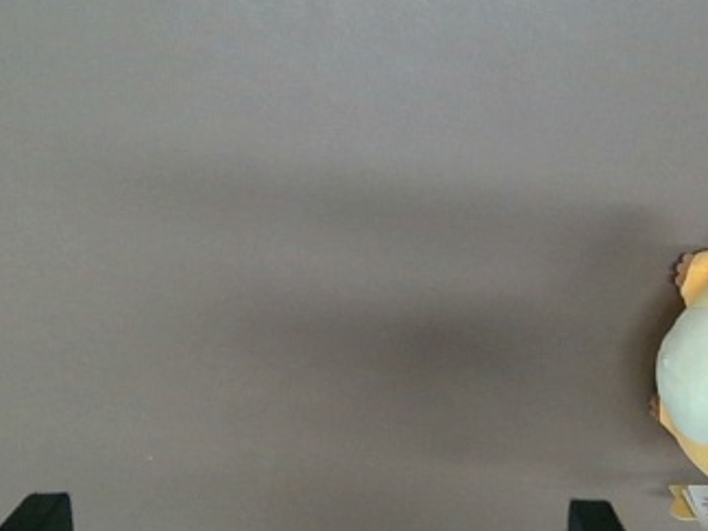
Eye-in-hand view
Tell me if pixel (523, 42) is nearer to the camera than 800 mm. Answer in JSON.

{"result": true}

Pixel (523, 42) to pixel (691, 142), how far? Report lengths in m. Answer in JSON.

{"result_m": 0.132}

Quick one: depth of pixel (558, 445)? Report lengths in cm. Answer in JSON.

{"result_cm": 62.9}

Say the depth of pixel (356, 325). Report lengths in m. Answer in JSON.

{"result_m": 0.611}

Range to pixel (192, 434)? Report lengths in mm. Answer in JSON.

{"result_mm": 636}

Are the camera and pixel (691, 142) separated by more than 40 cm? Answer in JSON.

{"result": true}

